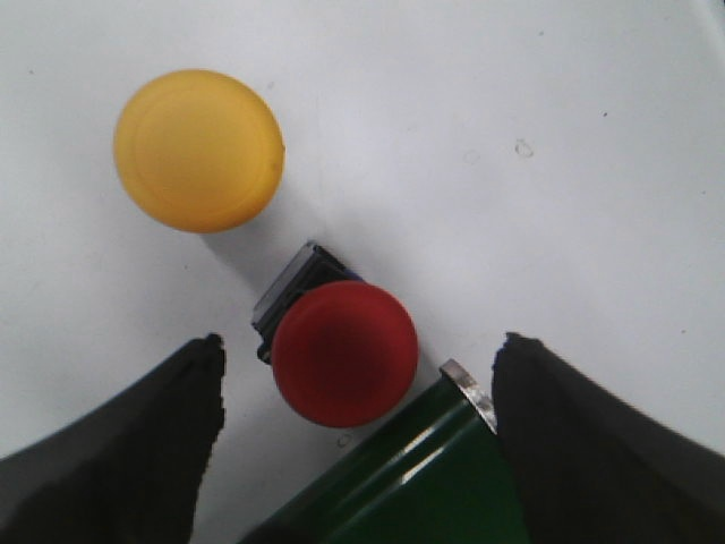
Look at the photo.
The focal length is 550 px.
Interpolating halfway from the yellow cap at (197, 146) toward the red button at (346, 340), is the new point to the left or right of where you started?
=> right
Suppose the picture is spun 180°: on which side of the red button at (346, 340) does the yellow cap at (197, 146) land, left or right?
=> right
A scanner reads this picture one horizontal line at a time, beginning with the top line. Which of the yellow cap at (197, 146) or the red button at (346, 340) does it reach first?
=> the yellow cap
